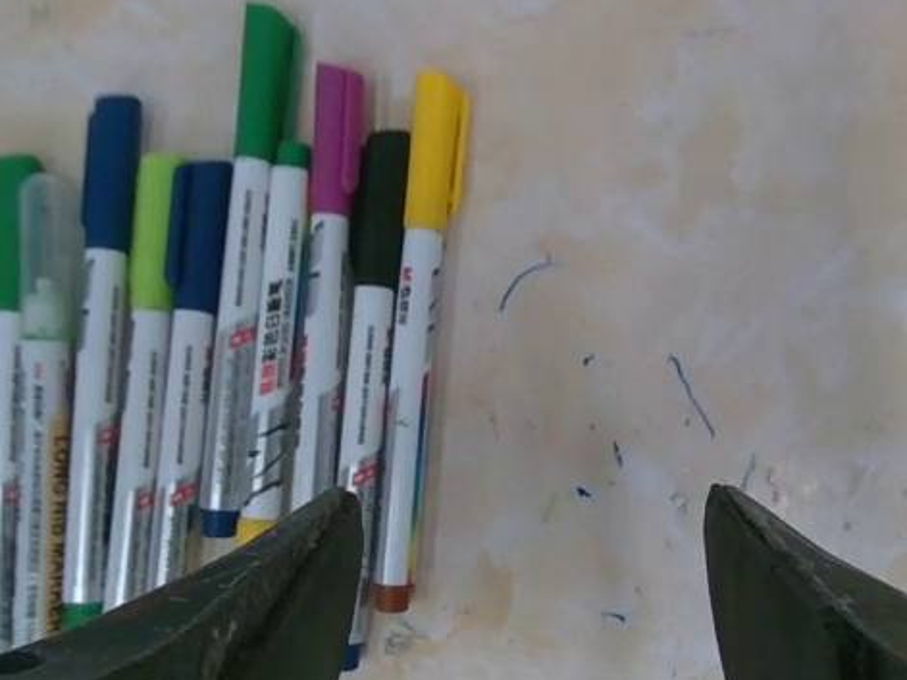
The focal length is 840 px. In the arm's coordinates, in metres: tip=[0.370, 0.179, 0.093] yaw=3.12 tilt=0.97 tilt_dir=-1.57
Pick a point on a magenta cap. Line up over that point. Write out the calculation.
Magenta cap: pixel (336, 156)
Going straight down, the gripper lands at: (547, 493)
Error right in the image ≈ -0.057 m
Error up in the image ≈ 0.088 m
Image right, in the arm's axes = (cos(yaw), sin(yaw)) = (cos(3.12), sin(3.12)) = (-1.000, 0.022)
Image up, in the arm's axes = (-sin(yaw), cos(yaw)) = (-0.022, -1.000)
Move = error right × image right + error up × image up = -0.057 × (-1.000, 0.022) + 0.088 × (-0.022, -1.000) = (0.055, -0.089) m
Goal = tip + move = (0.370, 0.179) + (0.055, -0.089) = (0.425, 0.090) m
Distance to move = √(0.055² + (-0.089)²) = 0.105 m
Lined up before the move (within 0.02 m)? 0.105 ≥ 0.02, so no
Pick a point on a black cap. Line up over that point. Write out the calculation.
Black cap: pixel (382, 191)
Going straight down, the gripper lands at: (547, 493)
Error right in the image ≈ -0.044 m
Error up in the image ≈ 0.079 m
Image right, in the arm's axes = (cos(yaw), sin(yaw)) = (cos(3.12), sin(3.12)) = (-1.000, 0.022)
Image up, in the arm's axes = (-sin(yaw), cos(yaw)) = (-0.022, -1.000)
Move = error right × image right + error up × image up = -0.044 × (-1.000, 0.022) + 0.079 × (-0.022, -1.000) = (0.042, -0.080) m
Goal = tip + move = (0.370, 0.179) + (0.042, -0.080) = (0.412, 0.099) m
Distance to move = √(0.042² + (-0.080)²) = 0.090 m
Lined up before the move (within 0.02 m)? 0.090 ≥ 0.02, so no
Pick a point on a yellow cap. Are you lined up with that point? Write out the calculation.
Yellow cap: pixel (438, 95)
Going straight down, the gripper lands at: (547, 493)
Error right in the image ≈ -0.029 m
Error up in the image ≈ 0.104 m
Image right, in the arm's axes = (cos(yaw), sin(yaw)) = (cos(3.12), sin(3.12)) = (-1.000, 0.022)
Image up, in the arm's axes = (-sin(yaw), cos(yaw)) = (-0.022, -1.000)
Move = error right × image right + error up × image up = -0.029 × (-1.000, 0.022) + 0.104 × (-0.022, -1.000) = (0.027, -0.105) m
Goal = tip + move = (0.370, 0.179) + (0.027, -0.105) = (0.397, 0.074) m
Distance to move = √(0.027² + (-0.105)²) = 0.108 m
Lined up (within 0.02 m)? 0.108 ≥ 0.02, so no
